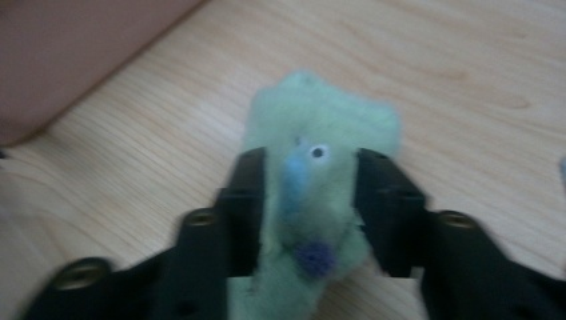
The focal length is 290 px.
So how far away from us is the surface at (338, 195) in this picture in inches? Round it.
Around 4 in

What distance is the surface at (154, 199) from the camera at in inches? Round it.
Around 6 in

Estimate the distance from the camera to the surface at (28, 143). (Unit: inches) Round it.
Around 7 in

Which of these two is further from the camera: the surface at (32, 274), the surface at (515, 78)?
The surface at (515, 78)

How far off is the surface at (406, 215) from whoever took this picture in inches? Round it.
Around 3 in

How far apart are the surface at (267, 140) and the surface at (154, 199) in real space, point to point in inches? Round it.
Around 4 in

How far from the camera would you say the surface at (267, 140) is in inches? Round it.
Around 4 in

